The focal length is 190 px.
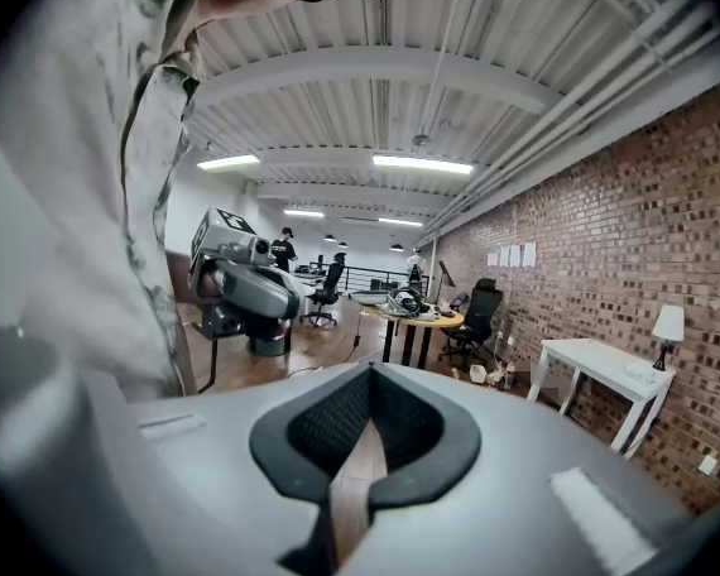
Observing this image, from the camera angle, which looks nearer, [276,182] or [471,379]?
[471,379]

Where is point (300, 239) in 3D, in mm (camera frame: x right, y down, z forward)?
(-1714, -1357, 5181)

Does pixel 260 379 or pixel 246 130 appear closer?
pixel 260 379

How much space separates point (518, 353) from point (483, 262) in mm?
1740

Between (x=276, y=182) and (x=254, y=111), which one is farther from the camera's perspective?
(x=276, y=182)

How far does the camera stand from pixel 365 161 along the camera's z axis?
271.5 centimetres

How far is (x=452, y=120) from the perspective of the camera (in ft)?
5.312

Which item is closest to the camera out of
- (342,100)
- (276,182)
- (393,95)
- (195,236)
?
(195,236)

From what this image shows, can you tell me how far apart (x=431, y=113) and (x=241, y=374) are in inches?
135.64

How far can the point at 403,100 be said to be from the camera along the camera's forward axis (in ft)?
4.859

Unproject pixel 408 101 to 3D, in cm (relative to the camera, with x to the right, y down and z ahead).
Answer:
(51.0, -203.4, 148.5)

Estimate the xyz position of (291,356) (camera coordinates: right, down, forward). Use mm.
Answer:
(-790, 797, 2102)

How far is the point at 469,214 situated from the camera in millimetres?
3678

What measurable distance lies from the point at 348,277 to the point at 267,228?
282.8 centimetres

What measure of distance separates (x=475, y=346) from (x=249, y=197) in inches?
235.60

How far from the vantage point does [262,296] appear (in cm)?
16.2

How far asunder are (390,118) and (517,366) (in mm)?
3455

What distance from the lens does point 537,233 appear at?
1.648 meters

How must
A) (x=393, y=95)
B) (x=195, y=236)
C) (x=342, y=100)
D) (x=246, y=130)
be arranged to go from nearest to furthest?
(x=195, y=236) < (x=393, y=95) < (x=342, y=100) < (x=246, y=130)

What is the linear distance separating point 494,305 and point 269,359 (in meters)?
2.730

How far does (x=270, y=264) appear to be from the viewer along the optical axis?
9.63 inches

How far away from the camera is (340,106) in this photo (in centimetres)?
171.4

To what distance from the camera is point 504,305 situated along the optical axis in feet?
7.494
